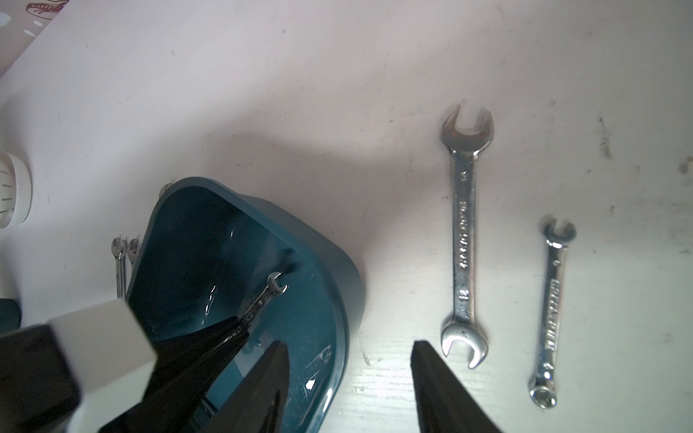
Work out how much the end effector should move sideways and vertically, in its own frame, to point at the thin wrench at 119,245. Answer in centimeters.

Left by 28.6 cm and down by 7.9 cm.

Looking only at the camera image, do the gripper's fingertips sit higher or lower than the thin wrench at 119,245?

Lower.

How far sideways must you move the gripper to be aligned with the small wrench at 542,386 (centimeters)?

Right by 11.1 cm.

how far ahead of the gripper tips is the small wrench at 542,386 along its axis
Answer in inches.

Approx. 0.8 in.

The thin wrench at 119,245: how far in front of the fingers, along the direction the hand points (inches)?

Approx. 7.4 in.

